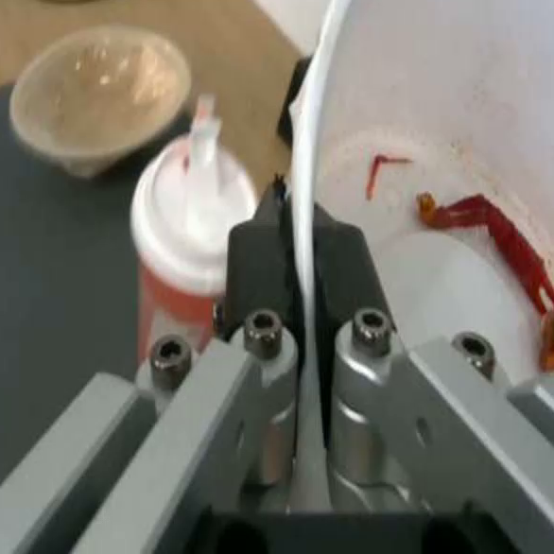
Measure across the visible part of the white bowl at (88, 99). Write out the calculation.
Actual size ≈ 20.9 cm
Edge pixels: (21, 143), (174, 45)
Size in pixels = √((174 − 21)² + (143 − 45)²) = 182 px
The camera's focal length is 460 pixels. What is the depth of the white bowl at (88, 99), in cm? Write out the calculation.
Depth = focal length × actual size ÷ size in pixels = 460 × 20.9 ÷ 182 = 52.8 cm
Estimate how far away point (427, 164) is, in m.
0.22
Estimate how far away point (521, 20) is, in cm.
19.5
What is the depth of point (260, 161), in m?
0.62
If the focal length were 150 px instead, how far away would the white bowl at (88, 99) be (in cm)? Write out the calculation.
Depth = focal length × actual size ÷ size in pixels = 150 × 20.9 ÷ 182 = 17.2 cm
